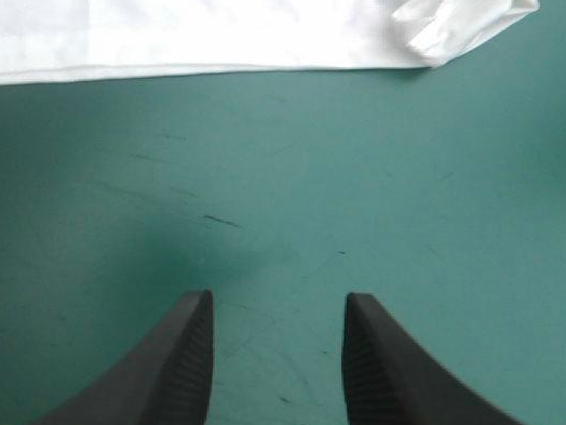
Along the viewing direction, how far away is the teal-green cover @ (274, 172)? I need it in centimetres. 31.2 cm
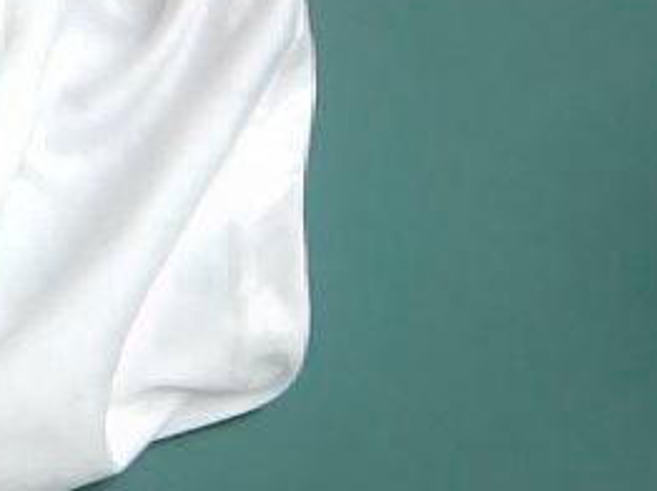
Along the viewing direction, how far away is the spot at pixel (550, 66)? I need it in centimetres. 44.3 cm
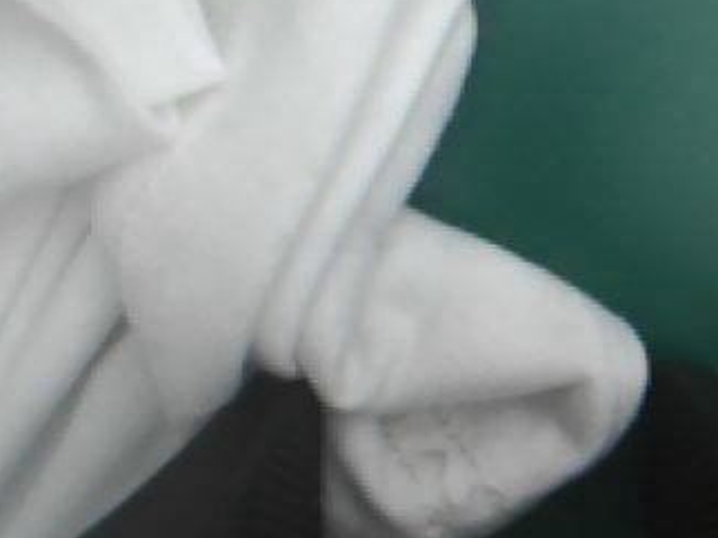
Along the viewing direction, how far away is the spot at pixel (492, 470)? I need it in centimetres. 11.9 cm
